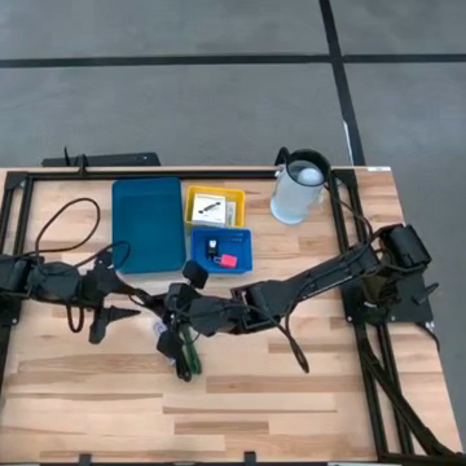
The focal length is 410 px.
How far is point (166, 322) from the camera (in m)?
0.79
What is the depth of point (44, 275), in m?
0.70
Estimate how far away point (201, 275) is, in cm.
83.4
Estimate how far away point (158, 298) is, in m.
0.82
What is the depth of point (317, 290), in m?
0.68
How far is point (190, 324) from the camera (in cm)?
77.4
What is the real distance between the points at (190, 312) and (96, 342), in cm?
19.4
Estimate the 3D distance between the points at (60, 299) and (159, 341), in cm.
20.5
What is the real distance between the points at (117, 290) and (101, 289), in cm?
11.4
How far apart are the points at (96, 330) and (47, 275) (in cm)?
14.2
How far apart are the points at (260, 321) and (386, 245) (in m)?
0.25
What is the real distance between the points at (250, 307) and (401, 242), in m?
0.27
